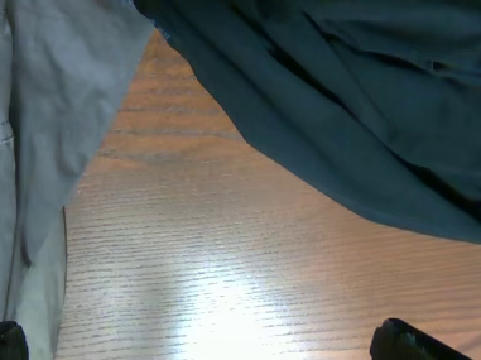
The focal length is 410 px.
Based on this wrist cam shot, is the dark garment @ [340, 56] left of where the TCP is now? Nope
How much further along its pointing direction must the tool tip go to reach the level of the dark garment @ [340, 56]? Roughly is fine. 0.23 m
